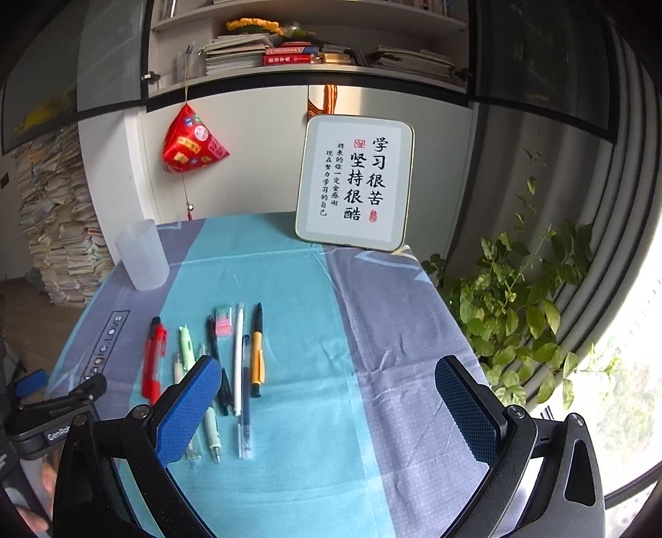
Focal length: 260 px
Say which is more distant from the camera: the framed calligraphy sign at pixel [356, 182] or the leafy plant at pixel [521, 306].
That would be the leafy plant.
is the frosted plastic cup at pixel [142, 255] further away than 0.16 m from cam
Yes.
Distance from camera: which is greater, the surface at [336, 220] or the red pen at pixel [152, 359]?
Probably the surface at [336, 220].
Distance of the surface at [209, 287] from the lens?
It's 0.349 m away.
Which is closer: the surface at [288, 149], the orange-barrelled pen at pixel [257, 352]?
The orange-barrelled pen at pixel [257, 352] is the nearer one.
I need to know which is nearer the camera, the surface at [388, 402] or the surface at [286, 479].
Pretty sure it's the surface at [286, 479].
